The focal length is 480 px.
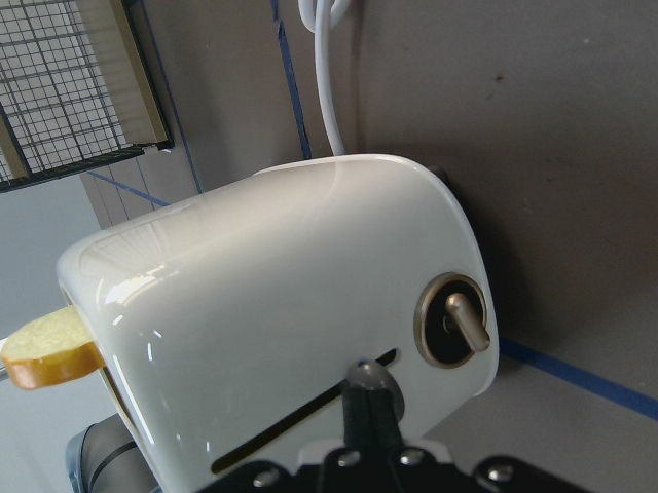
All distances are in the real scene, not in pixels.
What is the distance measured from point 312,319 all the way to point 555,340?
117 mm

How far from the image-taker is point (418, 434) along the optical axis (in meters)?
0.201

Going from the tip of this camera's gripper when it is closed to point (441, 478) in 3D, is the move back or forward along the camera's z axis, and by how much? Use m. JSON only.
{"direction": "back", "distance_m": 0.054}

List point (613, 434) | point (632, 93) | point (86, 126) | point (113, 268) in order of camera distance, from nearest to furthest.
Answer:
1. point (632, 93)
2. point (113, 268)
3. point (613, 434)
4. point (86, 126)

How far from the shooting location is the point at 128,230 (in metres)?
0.229

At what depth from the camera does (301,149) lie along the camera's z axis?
32.4 cm

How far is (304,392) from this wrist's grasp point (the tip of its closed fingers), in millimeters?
22

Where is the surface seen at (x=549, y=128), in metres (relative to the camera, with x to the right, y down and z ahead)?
(0.081, -0.044, 0.177)

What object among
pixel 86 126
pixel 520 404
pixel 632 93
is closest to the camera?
pixel 632 93

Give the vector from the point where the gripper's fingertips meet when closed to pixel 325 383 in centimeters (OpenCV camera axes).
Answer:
(-1.4, -1.0, 0.8)

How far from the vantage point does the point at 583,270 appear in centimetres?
18.9

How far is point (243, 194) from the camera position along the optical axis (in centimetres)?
23.0

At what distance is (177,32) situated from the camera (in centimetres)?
41.7

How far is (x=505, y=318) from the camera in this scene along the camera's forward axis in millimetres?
233

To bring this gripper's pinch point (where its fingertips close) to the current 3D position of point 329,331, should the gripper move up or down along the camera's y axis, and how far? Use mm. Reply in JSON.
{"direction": "up", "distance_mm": 28}

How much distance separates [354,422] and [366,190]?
0.101m

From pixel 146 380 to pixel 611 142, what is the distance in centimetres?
17.2

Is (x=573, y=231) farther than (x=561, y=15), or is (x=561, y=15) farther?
(x=573, y=231)

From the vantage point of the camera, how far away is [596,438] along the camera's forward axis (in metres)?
0.215

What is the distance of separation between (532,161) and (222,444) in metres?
0.153

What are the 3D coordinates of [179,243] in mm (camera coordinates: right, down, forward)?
(-59, -1, 186)

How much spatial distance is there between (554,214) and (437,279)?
53 mm

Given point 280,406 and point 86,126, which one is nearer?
point 280,406

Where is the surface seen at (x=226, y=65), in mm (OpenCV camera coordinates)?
(-80, -139, 366)

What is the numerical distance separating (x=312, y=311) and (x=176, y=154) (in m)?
0.438

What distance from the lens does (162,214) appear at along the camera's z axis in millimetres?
246

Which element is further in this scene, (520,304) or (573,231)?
(520,304)
